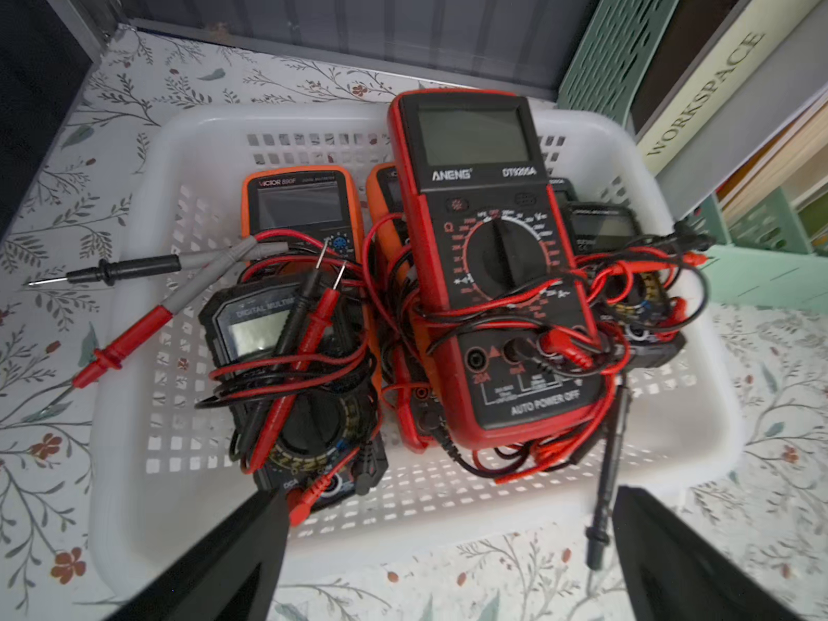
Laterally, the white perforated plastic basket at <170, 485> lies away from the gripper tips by 14.0 centimeters left.
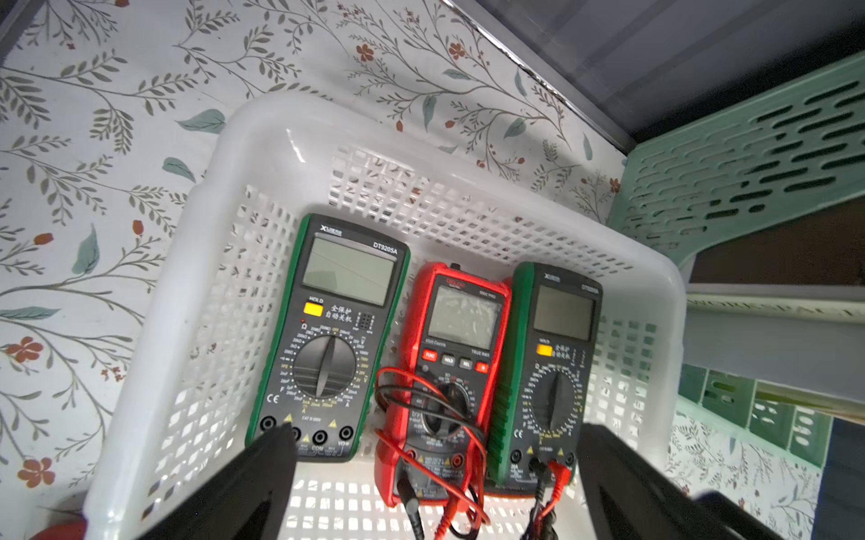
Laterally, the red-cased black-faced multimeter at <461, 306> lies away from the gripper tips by 2.4 centimeters right.
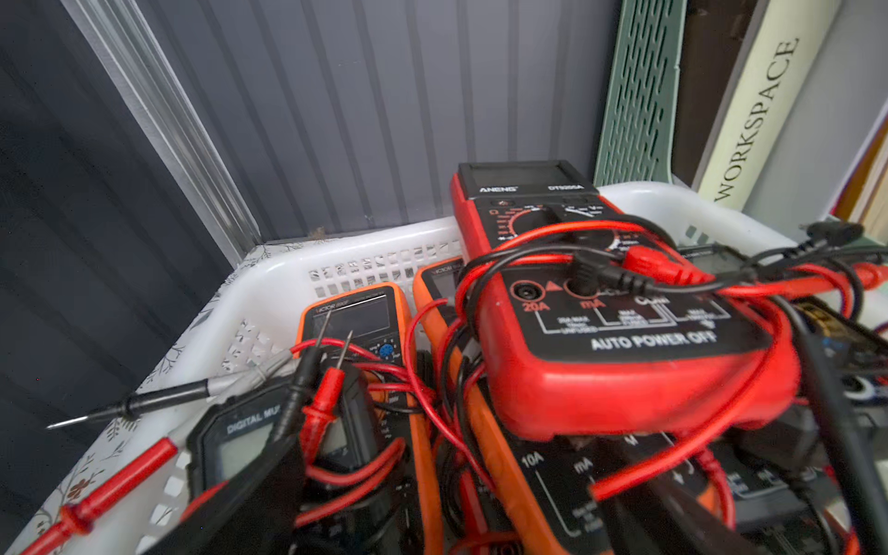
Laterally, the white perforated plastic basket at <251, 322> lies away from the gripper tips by 13.0 centimeters left.
